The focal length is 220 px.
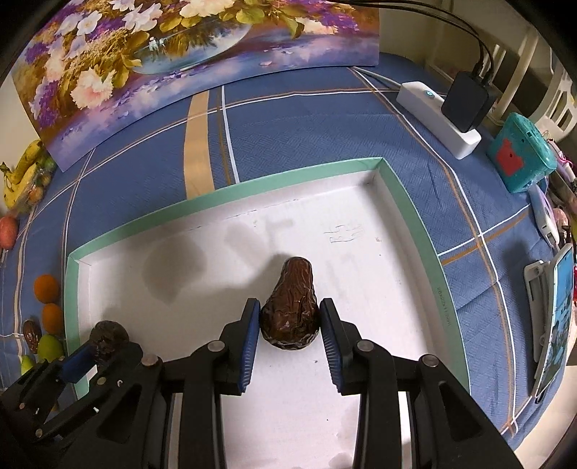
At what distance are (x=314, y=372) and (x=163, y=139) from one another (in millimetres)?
272

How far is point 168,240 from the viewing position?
0.16 m

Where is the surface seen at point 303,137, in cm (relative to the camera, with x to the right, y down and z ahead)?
(1.4, -10.1, 18.5)

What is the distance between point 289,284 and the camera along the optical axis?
0.11m

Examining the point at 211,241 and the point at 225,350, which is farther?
the point at 211,241

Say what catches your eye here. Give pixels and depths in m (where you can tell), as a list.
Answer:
- pear-shaped dark brown fruit [291, 310]: 0.098 m
- flower painting [180, 61]

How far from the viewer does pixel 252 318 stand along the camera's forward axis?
9.5cm

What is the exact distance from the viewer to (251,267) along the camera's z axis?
151 mm

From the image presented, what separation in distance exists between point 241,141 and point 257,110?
0.05m

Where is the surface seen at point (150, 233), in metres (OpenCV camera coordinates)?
(-0.110, -0.011, 0.153)

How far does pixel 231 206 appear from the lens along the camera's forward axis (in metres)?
0.16

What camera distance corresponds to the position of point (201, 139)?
191 mm

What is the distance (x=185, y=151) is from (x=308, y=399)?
235 millimetres

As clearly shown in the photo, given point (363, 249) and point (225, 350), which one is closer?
point (225, 350)

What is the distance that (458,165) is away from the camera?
0.17 m

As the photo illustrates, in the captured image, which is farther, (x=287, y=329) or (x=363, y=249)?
(x=363, y=249)

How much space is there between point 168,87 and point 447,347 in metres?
0.41

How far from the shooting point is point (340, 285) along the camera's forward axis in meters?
0.14
